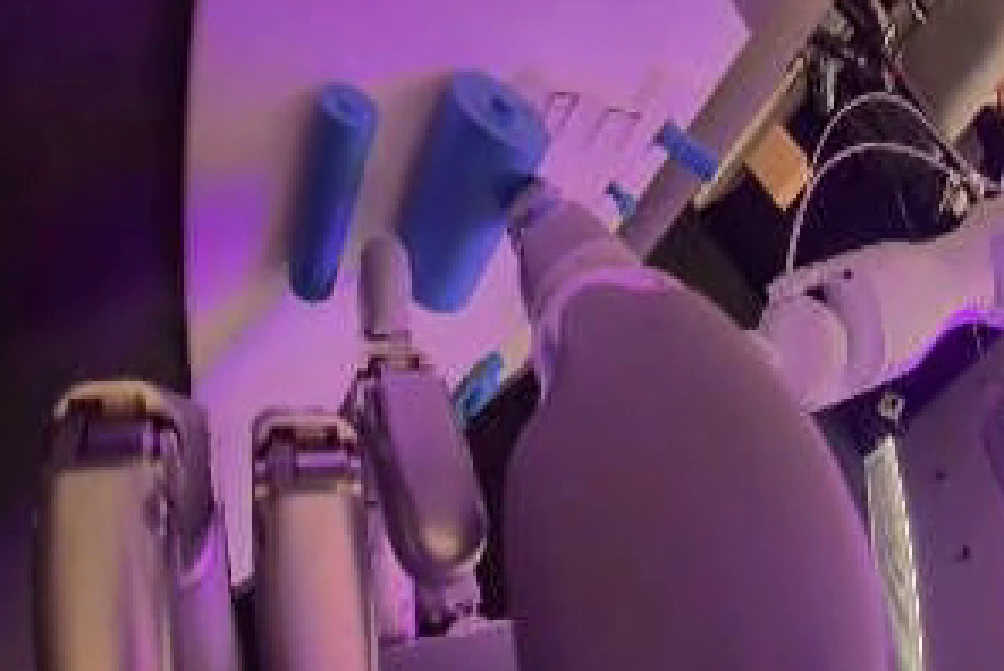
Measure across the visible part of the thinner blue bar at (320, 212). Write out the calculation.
Actual size ~ 4.7 cm
Edges: (301, 297), (350, 88)
Size in pixels = sqrt((350 - 301)**2 + (297 - 88)**2) = 215 px
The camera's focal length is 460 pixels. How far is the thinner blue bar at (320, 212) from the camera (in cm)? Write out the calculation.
Depth = focal length * actual size / size in pixels = 460 * 4.7 / 215 = 10.1 cm
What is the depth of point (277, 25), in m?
0.076
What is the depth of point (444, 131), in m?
0.127
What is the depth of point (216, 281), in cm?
11.0
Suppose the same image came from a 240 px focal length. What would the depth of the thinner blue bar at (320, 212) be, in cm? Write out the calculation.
Depth = focal length * actual size / size in pixels = 240 * 4.7 / 215 = 5.2 cm
